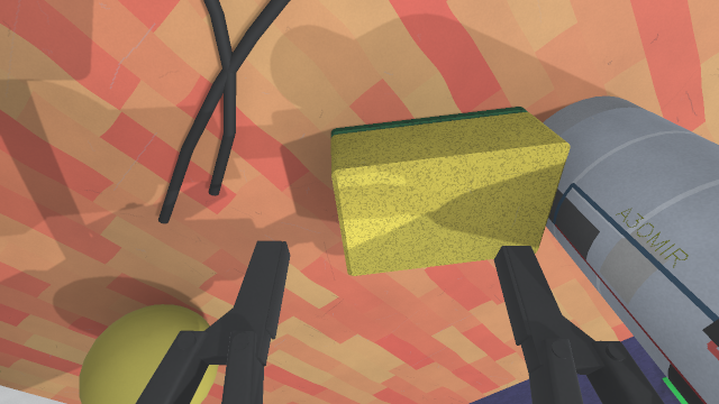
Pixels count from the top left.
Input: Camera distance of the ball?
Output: approx. 6.8 inches
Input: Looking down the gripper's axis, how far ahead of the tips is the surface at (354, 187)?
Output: approx. 0.9 inches
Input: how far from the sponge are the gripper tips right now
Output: approx. 1.4 inches
